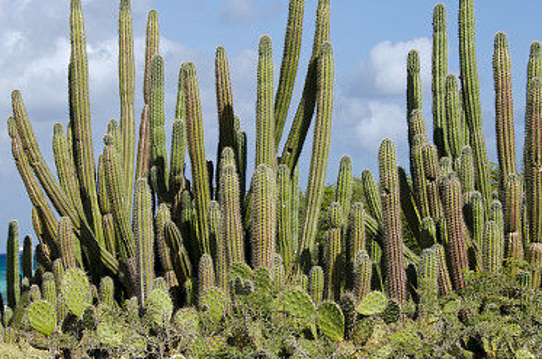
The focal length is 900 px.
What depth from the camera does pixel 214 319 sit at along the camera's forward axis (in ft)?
18.1

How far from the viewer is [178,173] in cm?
915

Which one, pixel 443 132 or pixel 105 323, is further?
pixel 443 132

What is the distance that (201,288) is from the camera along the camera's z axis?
7.40 metres

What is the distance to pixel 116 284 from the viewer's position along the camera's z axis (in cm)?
985

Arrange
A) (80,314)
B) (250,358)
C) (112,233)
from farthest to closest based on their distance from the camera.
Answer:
1. (112,233)
2. (80,314)
3. (250,358)

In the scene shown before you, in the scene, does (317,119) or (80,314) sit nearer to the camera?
(80,314)

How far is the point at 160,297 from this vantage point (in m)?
5.54

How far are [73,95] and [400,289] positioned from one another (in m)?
4.68

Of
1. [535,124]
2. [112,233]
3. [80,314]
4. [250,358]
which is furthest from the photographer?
[112,233]

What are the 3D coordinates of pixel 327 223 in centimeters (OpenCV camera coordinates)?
(55, 42, 861)

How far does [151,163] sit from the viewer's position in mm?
9934

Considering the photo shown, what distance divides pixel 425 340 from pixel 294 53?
4543 millimetres

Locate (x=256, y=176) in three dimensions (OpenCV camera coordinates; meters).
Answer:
(-0.12, -0.02, 7.68)

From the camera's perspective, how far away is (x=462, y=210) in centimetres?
769

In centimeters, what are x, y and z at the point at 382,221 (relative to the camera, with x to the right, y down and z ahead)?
(96, 36, 764)

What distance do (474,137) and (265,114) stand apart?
2199 millimetres

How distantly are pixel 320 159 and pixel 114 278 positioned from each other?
2878 mm

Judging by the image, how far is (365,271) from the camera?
6.86m

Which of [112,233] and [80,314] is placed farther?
[112,233]

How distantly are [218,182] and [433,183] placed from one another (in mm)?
1964

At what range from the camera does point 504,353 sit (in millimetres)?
5129

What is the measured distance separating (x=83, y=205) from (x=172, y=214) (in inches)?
53.9
